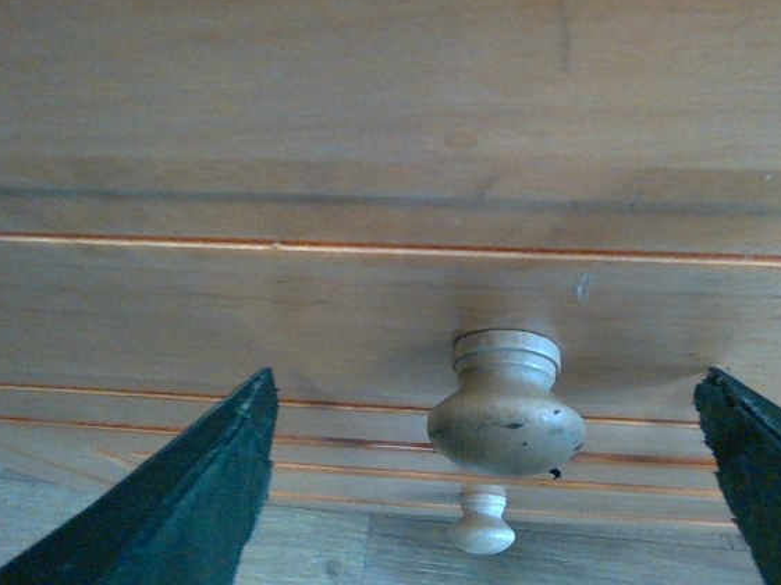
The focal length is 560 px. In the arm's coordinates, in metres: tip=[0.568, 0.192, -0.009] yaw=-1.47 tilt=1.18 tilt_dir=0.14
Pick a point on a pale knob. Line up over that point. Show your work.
Pale knob: pixel (506, 410)
Spot straight below the gripper: (477, 381)
Offset right in the picture ≈ 0.004 m
Offset up in the picture ≈ -0.012 m
Picture right, in the arm's axes = (cos(yaw), sin(yaw)) = (cos(-1.47), sin(-1.47)) = (0.101, -0.995)
Picture up, in the arm's axes = (-sin(yaw), cos(yaw)) = (0.995, 0.101)
Move = offset right × picture right + offset up × picture up = 0.004 × (0.101, -0.995) + (-0.012) × (0.995, 0.101) = (-0.012, -0.005) m
New position = tip + move = (0.568, 0.192) + (-0.012, -0.005) = (0.556, 0.187) m
Length of the move = √((-0.012)² + (-0.005)²) = 0.013 m
Lined up before the move (within 0.02 m)? 0.013 < 0.02, so yes
